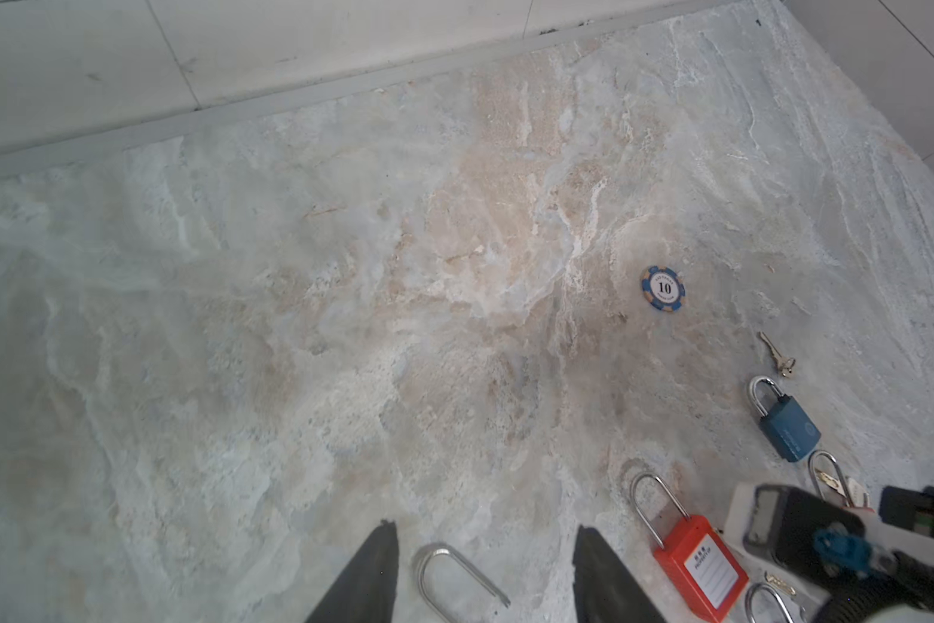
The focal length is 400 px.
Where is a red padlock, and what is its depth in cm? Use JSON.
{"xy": [705, 572], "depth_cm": 25.8}
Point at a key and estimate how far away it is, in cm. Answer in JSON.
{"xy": [785, 363], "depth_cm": 34.9}
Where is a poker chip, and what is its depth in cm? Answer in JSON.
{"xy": [661, 286], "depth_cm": 35.0}
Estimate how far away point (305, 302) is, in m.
0.281
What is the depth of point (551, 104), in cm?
40.1
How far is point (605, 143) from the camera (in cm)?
39.8
